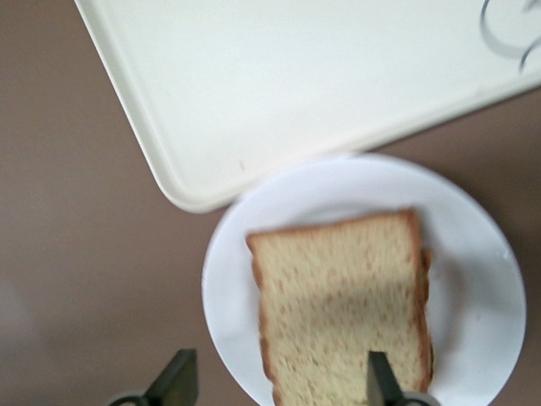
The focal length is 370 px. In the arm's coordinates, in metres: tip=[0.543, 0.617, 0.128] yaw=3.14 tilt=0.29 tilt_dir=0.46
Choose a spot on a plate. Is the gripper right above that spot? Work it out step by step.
Plate: pixel (480, 289)
Spot straight below the gripper: (323, 295)
Error right in the picture ≈ 0.100 m
Error up in the picture ≈ 0.000 m
Picture right, in the arm's axes = (cos(yaw), sin(yaw)) = (cos(3.14), sin(3.14)) = (-1.000, 0.002)
Picture up, in the arm's axes = (-sin(yaw), cos(yaw)) = (-0.002, -1.000)
Move = error right × picture right + error up × picture up = 0.100 × (-1.000, 0.002) + 0.000 × (-0.002, -1.000) = (-0.100, 0.000) m
Goal = tip + move = (0.543, 0.617) + (-0.100, 0.000) = (0.443, 0.617) m
Distance to move = √((-0.100)² + 0.000²) = 0.100 m
Lined up (within 0.02 m)? 0.100 ≥ 0.02, so no
